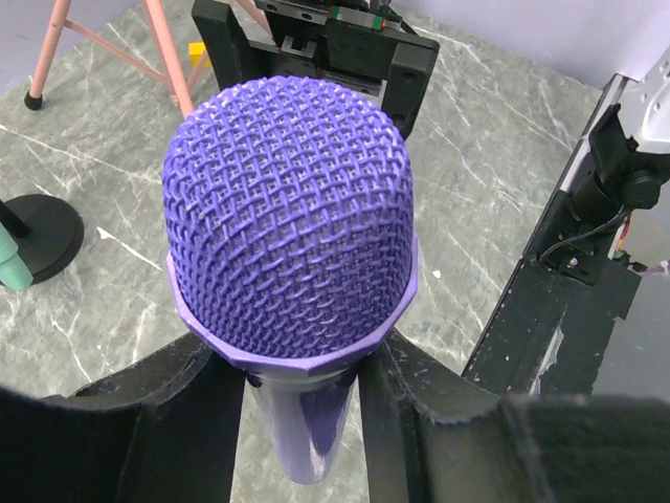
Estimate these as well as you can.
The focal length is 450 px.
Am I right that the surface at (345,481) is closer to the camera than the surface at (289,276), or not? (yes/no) No
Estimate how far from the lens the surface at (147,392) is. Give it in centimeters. From where the picture was taken, the surface at (147,392) is about 7.3 centimeters away.
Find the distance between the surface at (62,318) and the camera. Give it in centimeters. From the lens, the surface at (62,318) is about 46.4 centimeters away.
